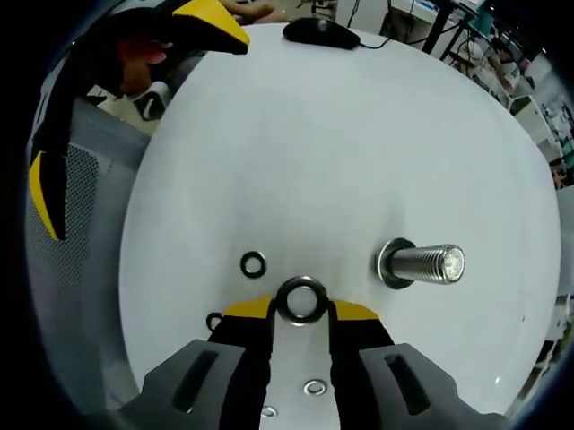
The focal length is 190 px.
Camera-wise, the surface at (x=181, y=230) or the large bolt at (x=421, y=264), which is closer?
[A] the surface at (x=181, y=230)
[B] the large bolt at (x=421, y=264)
B
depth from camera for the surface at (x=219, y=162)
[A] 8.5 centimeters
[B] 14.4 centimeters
B
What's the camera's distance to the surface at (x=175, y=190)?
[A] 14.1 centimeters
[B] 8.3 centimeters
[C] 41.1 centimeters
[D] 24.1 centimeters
A
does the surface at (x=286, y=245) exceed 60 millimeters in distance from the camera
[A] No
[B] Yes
B
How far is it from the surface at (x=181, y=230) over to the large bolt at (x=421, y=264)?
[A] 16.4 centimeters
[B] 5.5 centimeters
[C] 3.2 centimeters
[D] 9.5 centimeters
A
